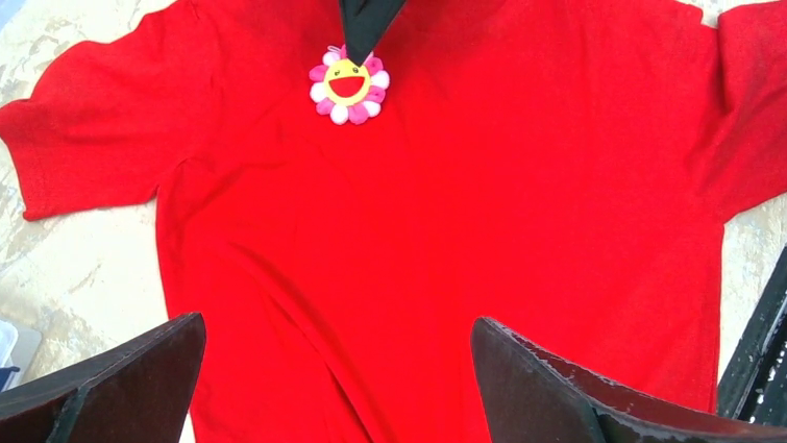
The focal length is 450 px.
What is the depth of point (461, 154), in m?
0.379
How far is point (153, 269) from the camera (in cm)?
37.7
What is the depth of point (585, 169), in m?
0.370
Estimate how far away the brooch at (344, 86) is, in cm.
39.7
